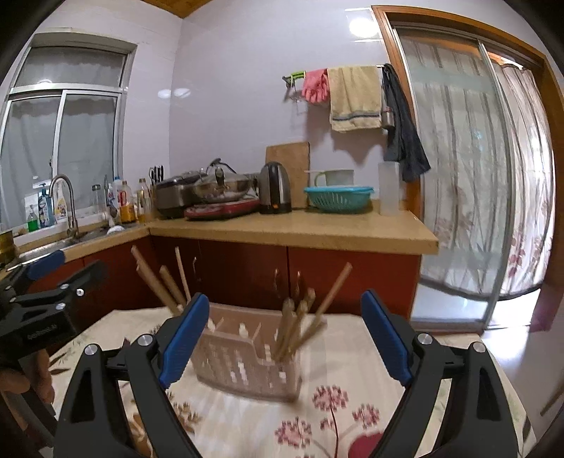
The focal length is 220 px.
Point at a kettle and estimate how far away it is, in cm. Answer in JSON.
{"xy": [275, 197], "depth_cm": 91.6}
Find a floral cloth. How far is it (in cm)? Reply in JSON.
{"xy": [343, 409], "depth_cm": 24.5}
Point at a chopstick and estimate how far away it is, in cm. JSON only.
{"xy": [145, 272], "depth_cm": 23.1}
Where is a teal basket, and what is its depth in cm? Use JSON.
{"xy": [331, 199], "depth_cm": 83.2}
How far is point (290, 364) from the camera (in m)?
0.25
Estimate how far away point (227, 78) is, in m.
1.16
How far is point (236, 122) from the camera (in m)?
1.21
